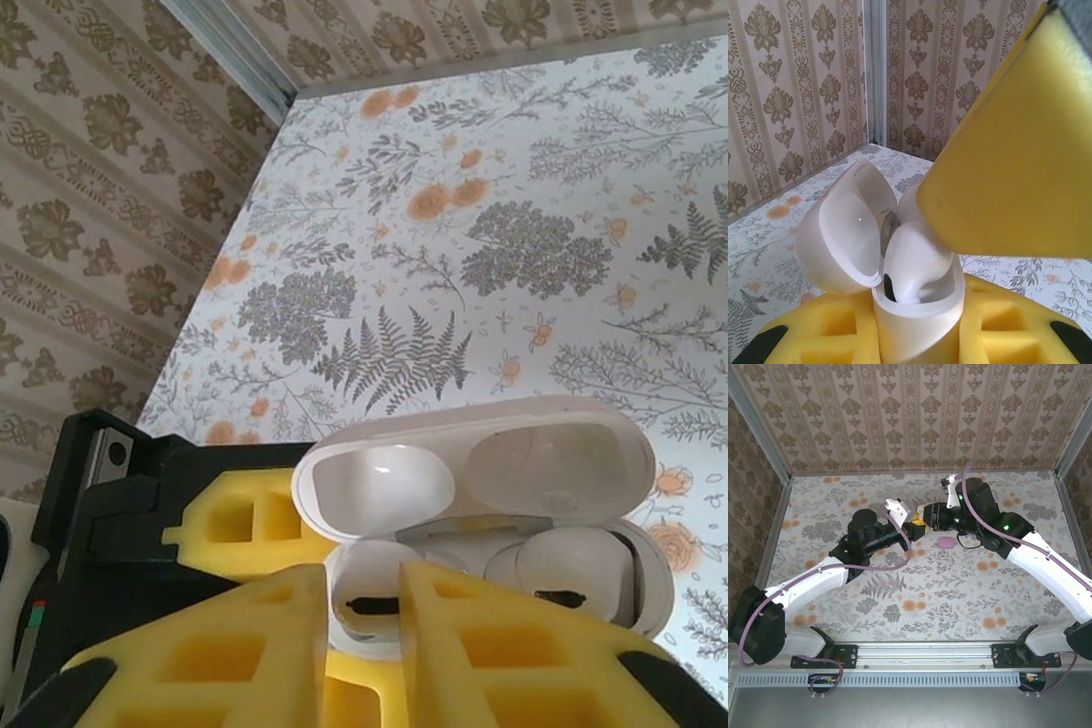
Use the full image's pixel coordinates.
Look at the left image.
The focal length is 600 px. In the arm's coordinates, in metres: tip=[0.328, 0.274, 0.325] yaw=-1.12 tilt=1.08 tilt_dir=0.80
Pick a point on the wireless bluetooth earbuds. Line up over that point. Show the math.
Wireless bluetooth earbuds: at (379, 584)
Spot straight below the gripper: (390, 596)
Gap right in the image ≈ -0.002 m
Gap up in the image ≈ 0.002 m
Image right, in the arm's axes = (cos(yaw), sin(yaw)) = (cos(-1.12), sin(-1.12)) = (0.436, -0.900)
Image up, in the arm's axes = (-sin(yaw), cos(yaw)) = (0.900, 0.436)
Move = gap right × image right + gap up × image up = -0.002 × (0.436, -0.900) + 0.002 × (0.900, 0.436) = (0.001, 0.003) m
Goal = tip + move = (0.328, 0.274) + (0.001, 0.003) = (0.329, 0.277) m
Distance to move = √(0.001² + 0.003²) = 0.003 m
Already lined up (within 0.02 m)? 0.003 < 0.02, so yes
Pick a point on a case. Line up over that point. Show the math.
Case: at (473, 470)
Spot straight below the gripper: (390, 596)
Gap right in the image ≈ 0.019 m
Gap up in the image ≈ 0.018 m
Image right, in the arm's axes = (cos(yaw), sin(yaw)) = (cos(-1.12), sin(-1.12)) = (0.436, -0.900)
Image up, in the arm's axes = (-sin(yaw), cos(yaw)) = (0.900, 0.436)
Move = gap right × image right + gap up × image up = 0.019 × (0.436, -0.900) + 0.018 × (0.900, 0.436) = (0.024, -0.009) m
Goal = tip + move = (0.328, 0.274) + (0.024, -0.009) = (0.352, 0.265) m
Distance to move = √(0.024² + (-0.009)²) = 0.026 m
Already lined up (within 0.02 m)? 0.026 ≥ 0.02, so no
